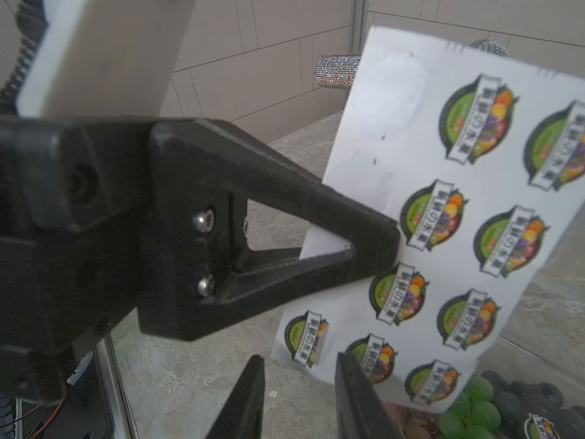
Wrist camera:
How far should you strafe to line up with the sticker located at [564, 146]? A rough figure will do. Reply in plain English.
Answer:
Estimate: 8 cm to the right.
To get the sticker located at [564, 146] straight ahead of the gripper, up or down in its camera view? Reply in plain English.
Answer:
Up, as the camera sees it.
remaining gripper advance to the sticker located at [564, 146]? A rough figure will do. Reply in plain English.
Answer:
About 2 cm.
